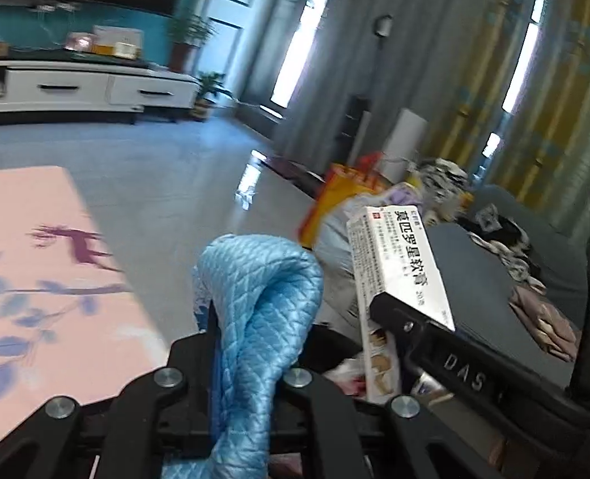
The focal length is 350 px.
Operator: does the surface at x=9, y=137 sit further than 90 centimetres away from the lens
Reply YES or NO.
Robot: YES
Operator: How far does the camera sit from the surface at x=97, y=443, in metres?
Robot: 0.060 metres
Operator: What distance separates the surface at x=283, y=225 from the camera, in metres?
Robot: 1.533 metres
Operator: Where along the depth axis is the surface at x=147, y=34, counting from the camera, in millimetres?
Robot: 1785 millimetres
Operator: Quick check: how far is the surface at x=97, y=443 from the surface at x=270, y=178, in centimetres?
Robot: 194.0 centimetres
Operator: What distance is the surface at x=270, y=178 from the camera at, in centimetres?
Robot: 195.7 centimetres
